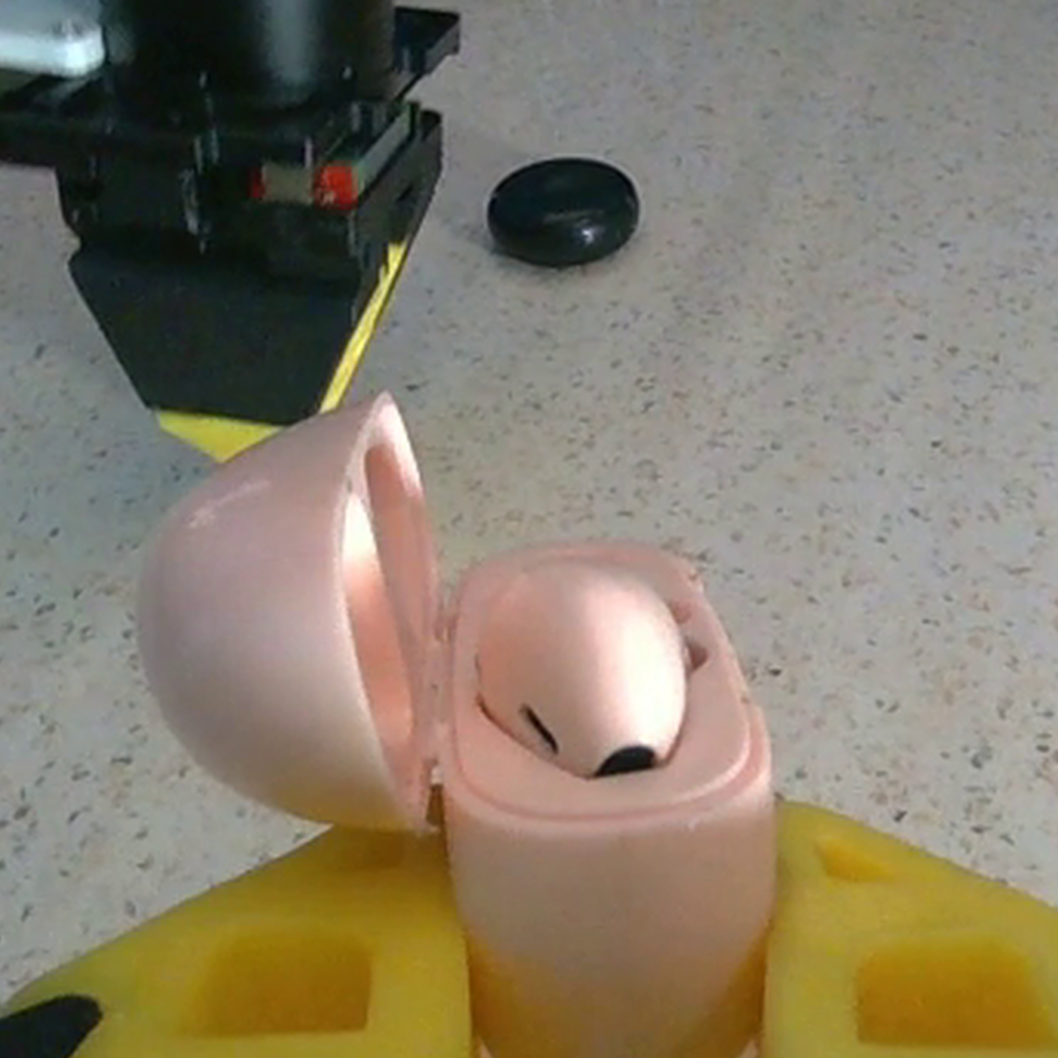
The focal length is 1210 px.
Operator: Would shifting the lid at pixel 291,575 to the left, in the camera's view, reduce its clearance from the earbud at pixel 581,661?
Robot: No
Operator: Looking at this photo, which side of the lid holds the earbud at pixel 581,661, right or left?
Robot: Right
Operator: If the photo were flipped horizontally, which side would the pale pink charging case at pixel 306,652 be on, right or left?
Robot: Right
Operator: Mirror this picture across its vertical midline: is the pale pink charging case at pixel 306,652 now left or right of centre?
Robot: Right
